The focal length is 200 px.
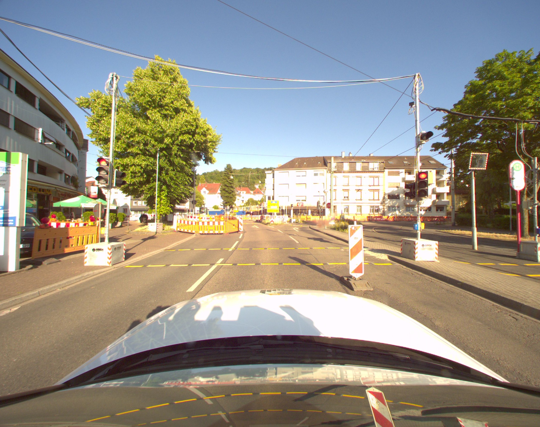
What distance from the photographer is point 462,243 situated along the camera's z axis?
11.6m

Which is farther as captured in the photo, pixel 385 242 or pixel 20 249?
pixel 385 242

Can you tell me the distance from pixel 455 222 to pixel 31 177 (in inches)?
1397

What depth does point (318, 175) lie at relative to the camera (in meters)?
48.2

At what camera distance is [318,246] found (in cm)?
938

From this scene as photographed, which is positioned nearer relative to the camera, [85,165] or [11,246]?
[11,246]

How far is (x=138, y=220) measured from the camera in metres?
33.2

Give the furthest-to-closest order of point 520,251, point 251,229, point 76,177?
1. point 76,177
2. point 251,229
3. point 520,251

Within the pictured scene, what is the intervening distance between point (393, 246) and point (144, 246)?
456 inches

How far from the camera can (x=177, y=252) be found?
8.40m

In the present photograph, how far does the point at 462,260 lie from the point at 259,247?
7558 millimetres

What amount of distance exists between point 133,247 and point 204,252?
3.97 metres

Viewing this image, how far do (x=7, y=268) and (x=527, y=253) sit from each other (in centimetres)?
1615

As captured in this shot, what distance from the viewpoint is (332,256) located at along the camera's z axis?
7.16m

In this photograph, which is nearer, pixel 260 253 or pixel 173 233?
pixel 260 253

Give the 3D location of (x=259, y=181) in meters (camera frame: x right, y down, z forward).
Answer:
(-3.00, -6.49, 43.79)

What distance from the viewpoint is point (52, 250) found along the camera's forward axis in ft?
22.0

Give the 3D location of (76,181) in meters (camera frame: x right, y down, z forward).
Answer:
(-25.25, -3.93, 25.81)

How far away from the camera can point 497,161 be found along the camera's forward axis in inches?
509

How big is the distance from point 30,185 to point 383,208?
52189 mm

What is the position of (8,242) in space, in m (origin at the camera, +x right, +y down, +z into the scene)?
(-6.91, 0.78, 5.26)

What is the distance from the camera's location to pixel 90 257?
722cm

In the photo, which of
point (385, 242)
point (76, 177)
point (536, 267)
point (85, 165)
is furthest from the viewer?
point (85, 165)
